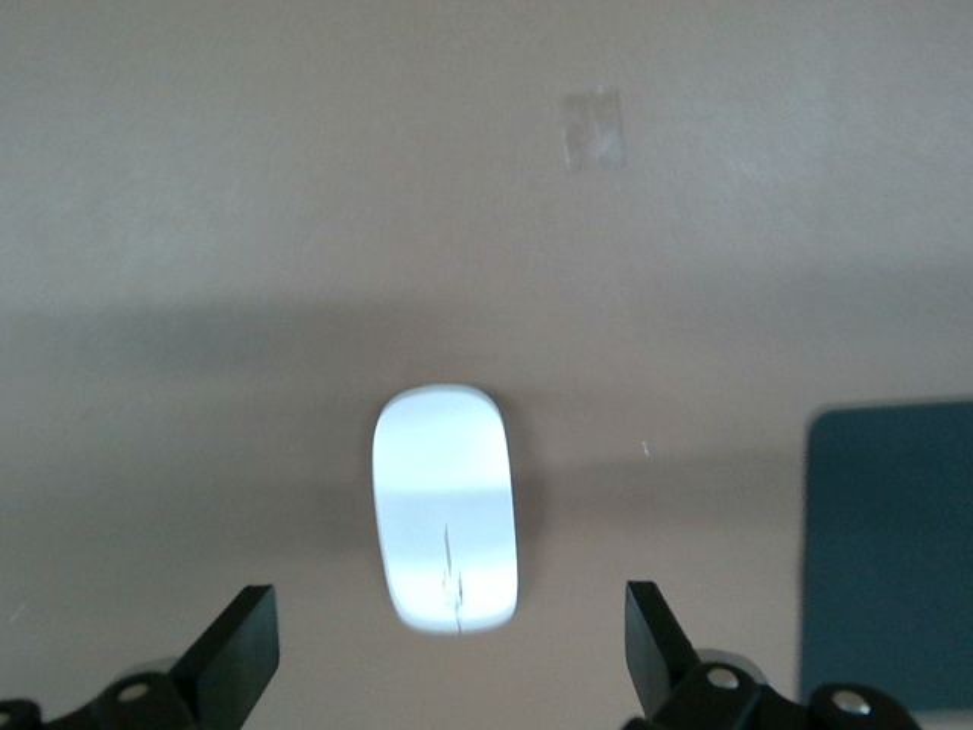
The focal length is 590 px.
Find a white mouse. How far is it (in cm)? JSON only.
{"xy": [441, 463], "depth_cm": 25.5}
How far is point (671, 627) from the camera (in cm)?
12.3
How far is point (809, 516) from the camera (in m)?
0.268
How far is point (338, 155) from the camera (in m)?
0.236
